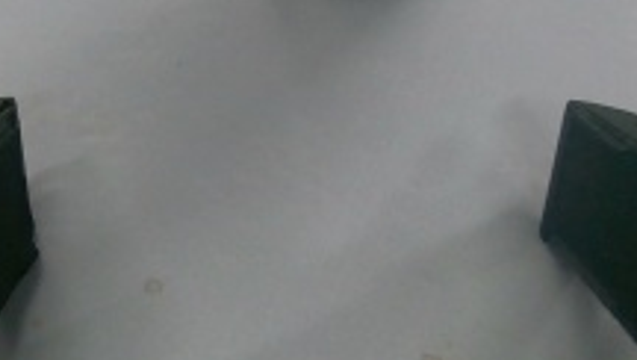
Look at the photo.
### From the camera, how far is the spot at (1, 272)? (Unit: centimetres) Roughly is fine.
8 centimetres

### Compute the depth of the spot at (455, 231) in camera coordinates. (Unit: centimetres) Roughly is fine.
11 centimetres

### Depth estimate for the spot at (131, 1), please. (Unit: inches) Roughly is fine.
5 inches

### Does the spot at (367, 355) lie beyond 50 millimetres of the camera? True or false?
True

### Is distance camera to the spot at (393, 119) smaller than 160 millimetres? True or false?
True

